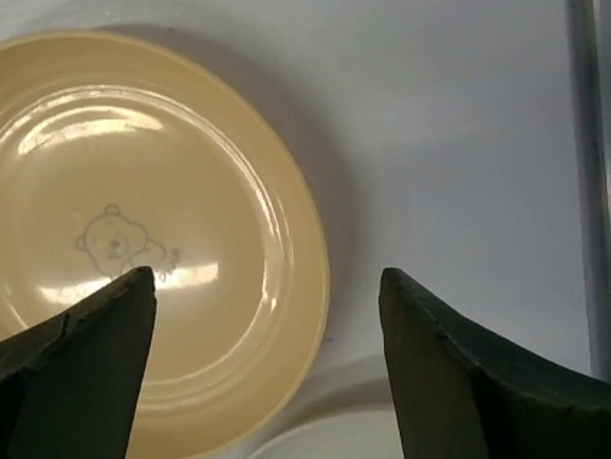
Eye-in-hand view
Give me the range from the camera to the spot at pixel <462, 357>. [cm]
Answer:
8.7 cm
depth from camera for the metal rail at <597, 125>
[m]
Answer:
0.236 m
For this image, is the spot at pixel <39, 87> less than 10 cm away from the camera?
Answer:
no
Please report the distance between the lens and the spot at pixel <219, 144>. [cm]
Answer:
23.4 cm
